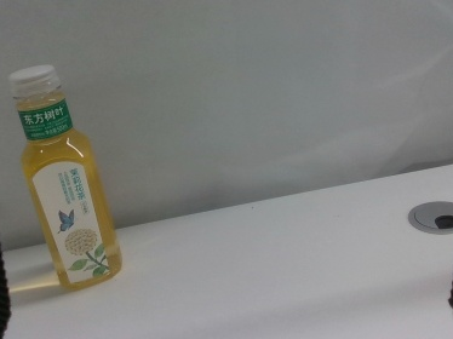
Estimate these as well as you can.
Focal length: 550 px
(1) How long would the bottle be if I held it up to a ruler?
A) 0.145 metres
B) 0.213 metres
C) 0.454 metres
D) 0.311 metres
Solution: B
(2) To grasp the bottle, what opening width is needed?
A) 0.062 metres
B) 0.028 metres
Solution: A
